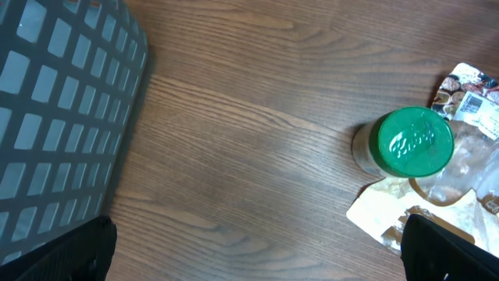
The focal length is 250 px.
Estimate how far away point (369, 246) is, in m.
0.297
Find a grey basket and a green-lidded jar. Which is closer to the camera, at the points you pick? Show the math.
Grey basket: pixel (73, 45), depth ≈ 19.8 cm
Green-lidded jar: pixel (402, 145), depth ≈ 22.5 cm
Depths: 19.8 < 22.5
Closer: grey basket
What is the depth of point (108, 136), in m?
0.275
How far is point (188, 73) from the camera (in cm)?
34.9
